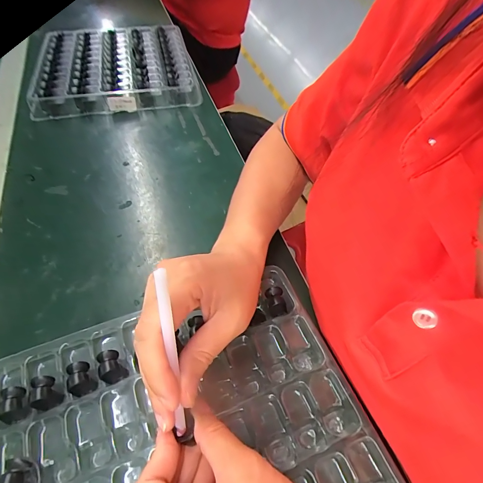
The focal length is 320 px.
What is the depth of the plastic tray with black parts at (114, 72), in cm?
57.4
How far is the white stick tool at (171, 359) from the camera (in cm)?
17.7
